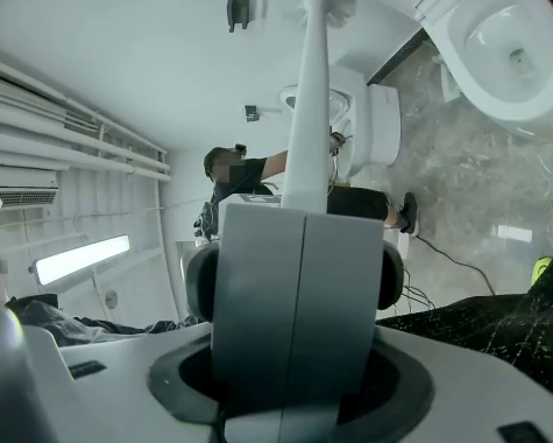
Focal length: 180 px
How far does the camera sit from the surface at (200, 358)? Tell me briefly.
The surface at (200, 358) sits about 64 mm away.
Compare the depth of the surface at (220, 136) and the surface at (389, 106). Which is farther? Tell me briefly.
The surface at (220, 136) lies farther out.
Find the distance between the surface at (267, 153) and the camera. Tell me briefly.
Maybe 2429 mm.
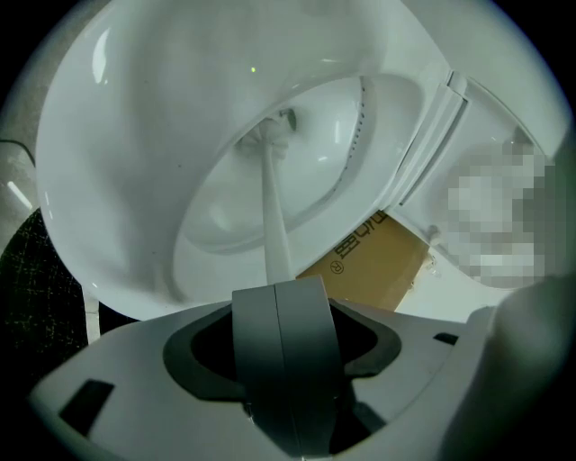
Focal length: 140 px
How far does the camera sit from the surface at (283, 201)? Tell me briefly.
The surface at (283, 201) sits about 324 mm away.
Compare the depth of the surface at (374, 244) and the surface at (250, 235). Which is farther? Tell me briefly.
The surface at (374, 244) lies farther out.
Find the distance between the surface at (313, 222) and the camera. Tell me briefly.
Maybe 298 mm.
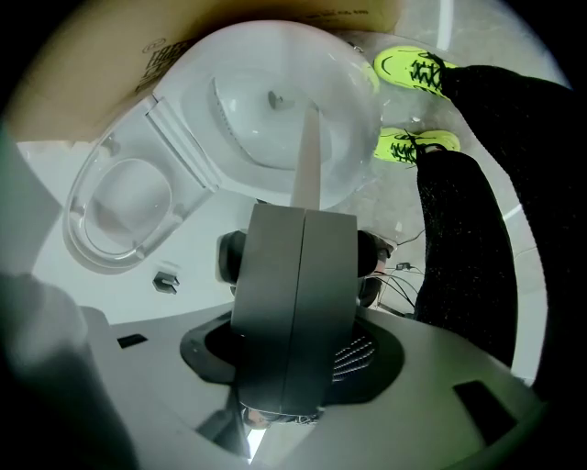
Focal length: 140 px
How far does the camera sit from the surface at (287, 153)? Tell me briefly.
The surface at (287, 153) sits about 374 mm away.
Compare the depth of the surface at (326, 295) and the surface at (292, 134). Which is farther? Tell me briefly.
The surface at (292, 134) lies farther out.
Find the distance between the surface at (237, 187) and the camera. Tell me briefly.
Maybe 416 mm.
